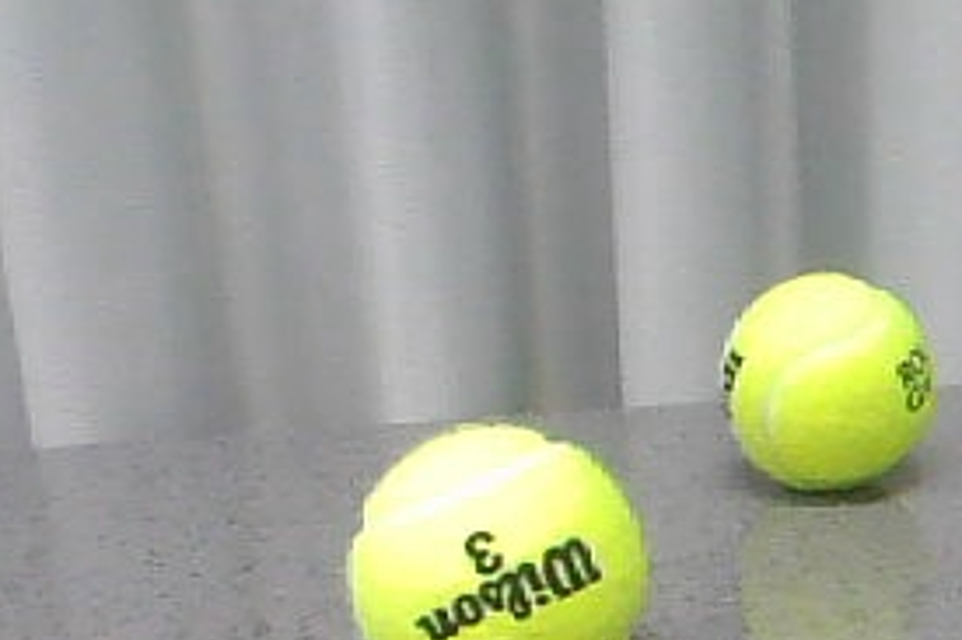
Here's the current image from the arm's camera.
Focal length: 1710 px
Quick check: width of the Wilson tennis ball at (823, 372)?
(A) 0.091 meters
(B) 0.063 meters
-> B
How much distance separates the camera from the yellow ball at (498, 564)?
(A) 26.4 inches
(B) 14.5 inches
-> B
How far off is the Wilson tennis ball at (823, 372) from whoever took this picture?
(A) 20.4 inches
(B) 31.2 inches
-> A
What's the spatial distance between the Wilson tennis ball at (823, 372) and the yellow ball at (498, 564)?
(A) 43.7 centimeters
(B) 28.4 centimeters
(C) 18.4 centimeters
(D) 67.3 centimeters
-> C
